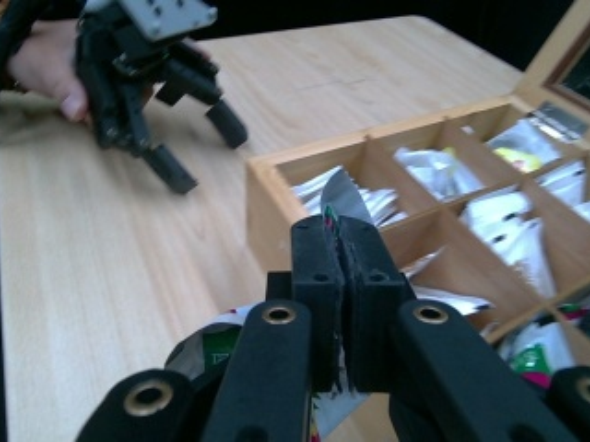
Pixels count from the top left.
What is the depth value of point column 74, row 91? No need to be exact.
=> around 29 cm
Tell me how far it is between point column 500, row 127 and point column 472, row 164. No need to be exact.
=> around 7 cm
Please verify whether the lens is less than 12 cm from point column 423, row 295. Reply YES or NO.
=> NO
